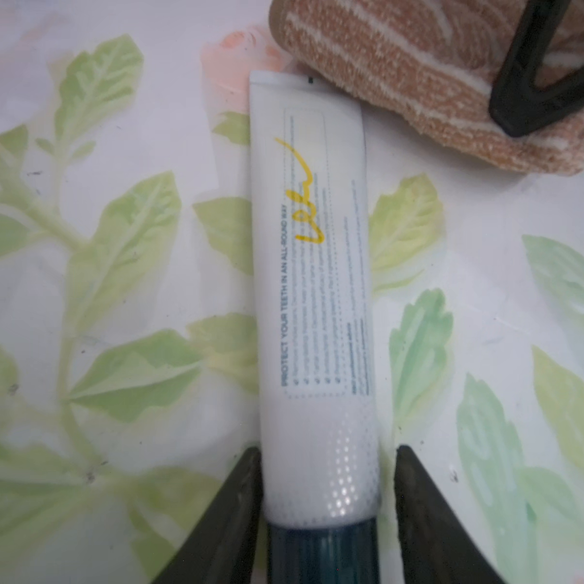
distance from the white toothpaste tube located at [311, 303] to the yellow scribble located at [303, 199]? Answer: Roughly 1.4 in in a straight line.
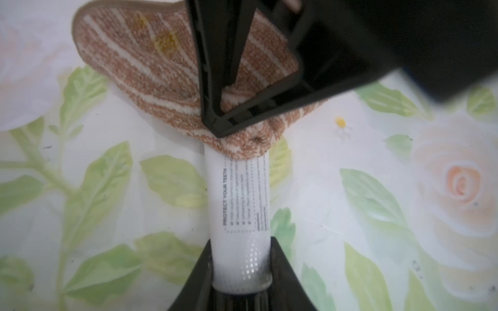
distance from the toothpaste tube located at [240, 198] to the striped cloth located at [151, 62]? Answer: Roughly 3.5 in in a straight line.
